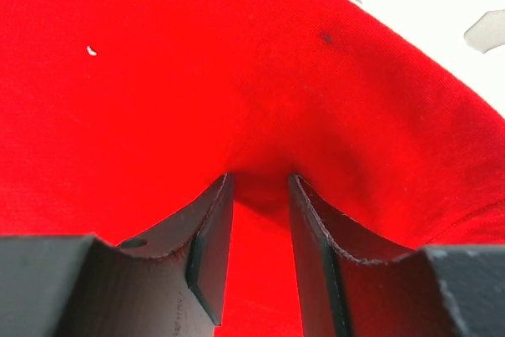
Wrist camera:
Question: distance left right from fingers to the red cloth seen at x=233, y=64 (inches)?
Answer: left 0.4 inches

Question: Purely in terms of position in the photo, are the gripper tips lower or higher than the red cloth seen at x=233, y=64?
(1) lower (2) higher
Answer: 1

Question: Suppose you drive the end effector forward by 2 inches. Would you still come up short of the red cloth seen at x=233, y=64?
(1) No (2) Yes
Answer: 1

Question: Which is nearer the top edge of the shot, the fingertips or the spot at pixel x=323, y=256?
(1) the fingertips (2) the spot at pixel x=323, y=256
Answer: 1

